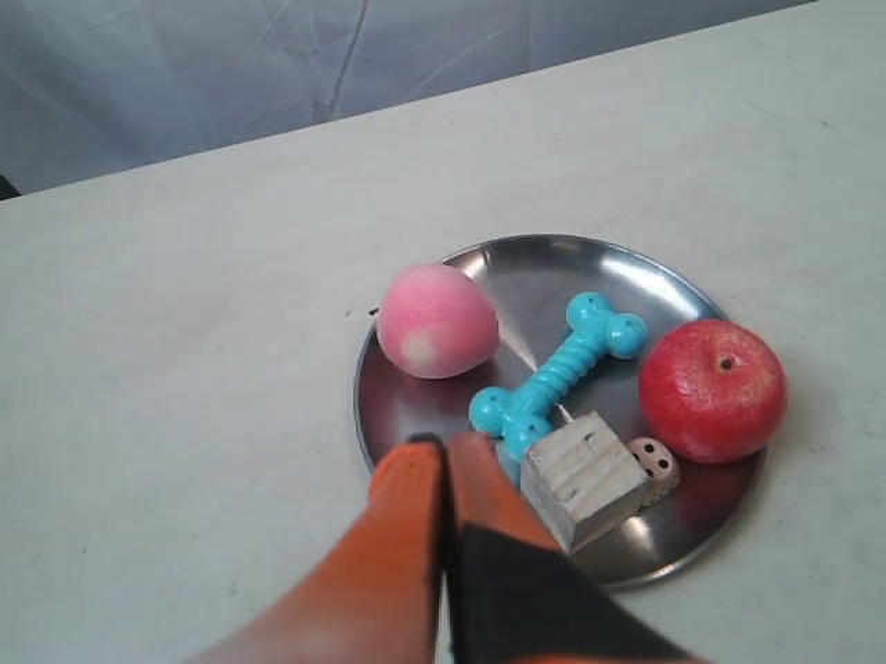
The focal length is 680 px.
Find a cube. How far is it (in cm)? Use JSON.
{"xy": [584, 479], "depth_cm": 36.4}
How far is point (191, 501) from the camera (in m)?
0.418
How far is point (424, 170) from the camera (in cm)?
60.6
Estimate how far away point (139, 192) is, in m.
0.602
